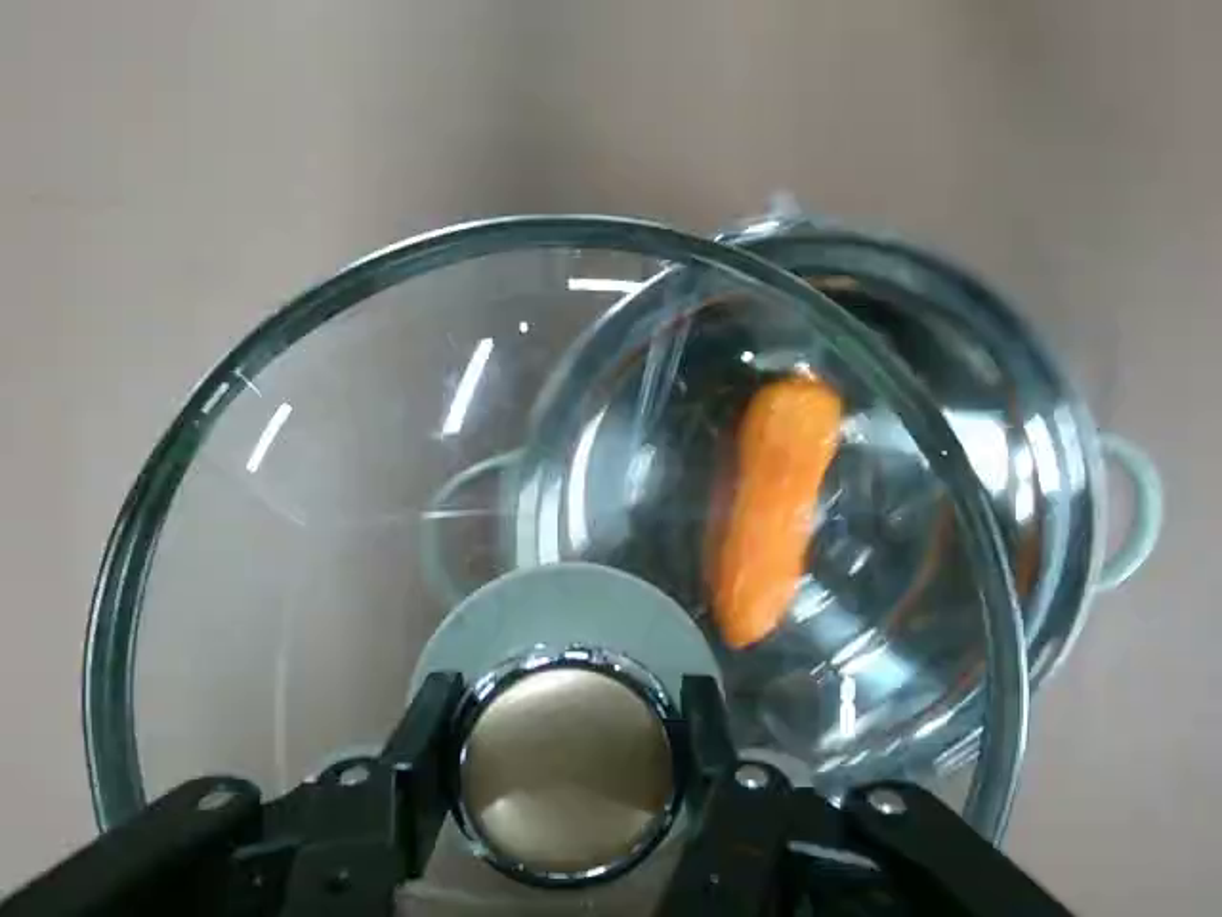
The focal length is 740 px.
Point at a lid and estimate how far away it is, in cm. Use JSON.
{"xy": [722, 444], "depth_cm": 30.0}
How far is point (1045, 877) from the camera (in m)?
0.451
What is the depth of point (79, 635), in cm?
40.1
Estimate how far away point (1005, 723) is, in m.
0.193
